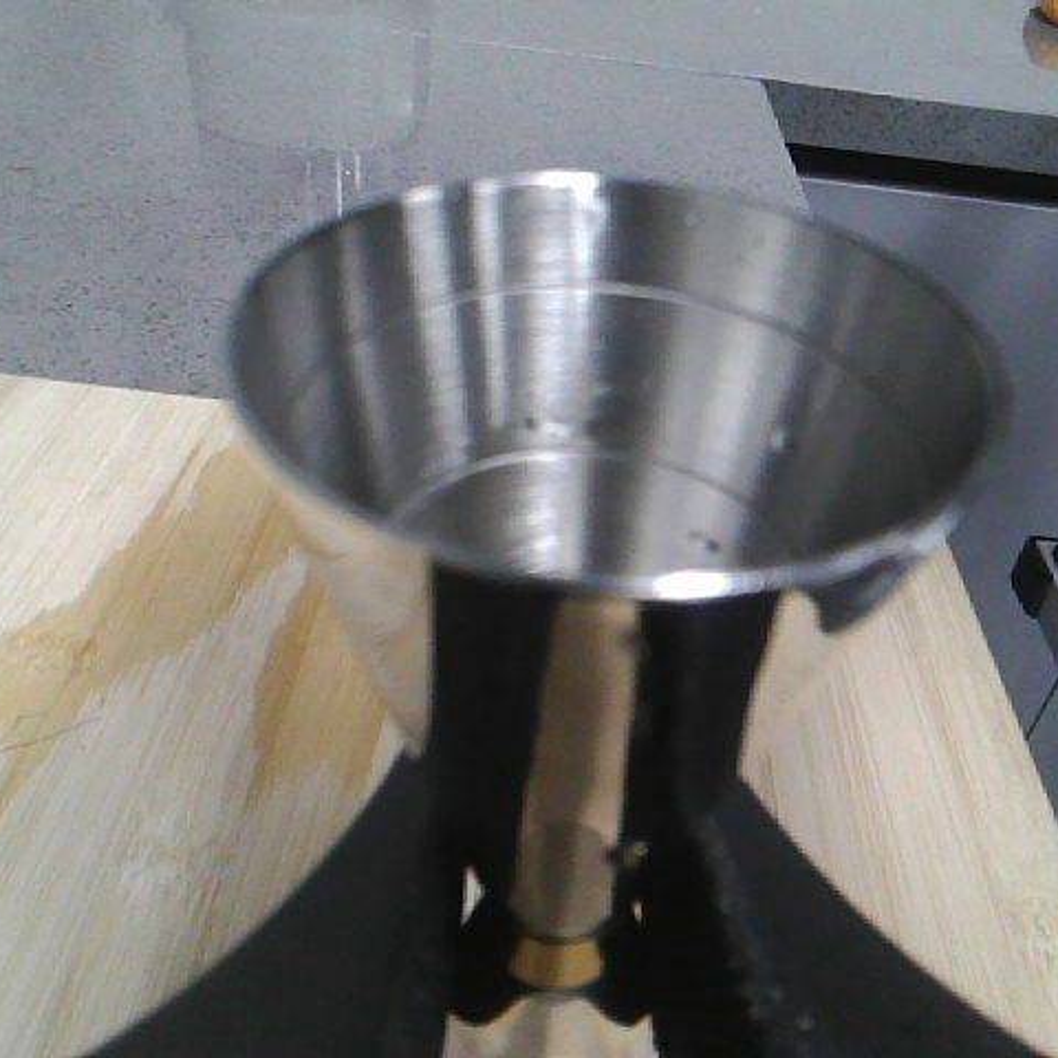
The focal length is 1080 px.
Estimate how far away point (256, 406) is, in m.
0.081
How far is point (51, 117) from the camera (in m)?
0.514
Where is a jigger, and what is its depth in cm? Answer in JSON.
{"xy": [596, 435], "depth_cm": 11.6}
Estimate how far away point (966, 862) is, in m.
0.213
